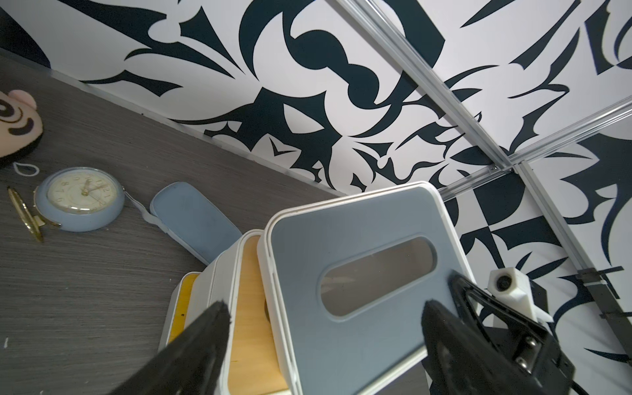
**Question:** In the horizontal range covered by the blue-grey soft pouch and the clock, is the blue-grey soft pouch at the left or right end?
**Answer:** right

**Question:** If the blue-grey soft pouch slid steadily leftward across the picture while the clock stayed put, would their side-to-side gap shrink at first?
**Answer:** yes

